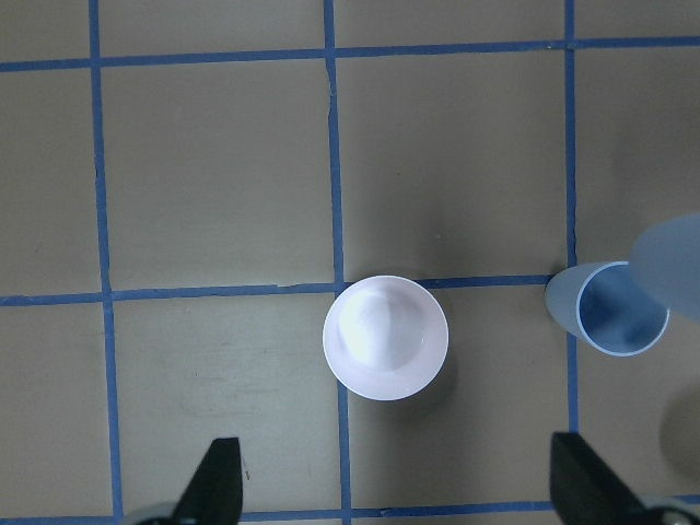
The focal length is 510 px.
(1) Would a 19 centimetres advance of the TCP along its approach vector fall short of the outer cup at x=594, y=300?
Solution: yes
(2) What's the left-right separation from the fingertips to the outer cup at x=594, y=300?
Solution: From here, 232 millimetres right.
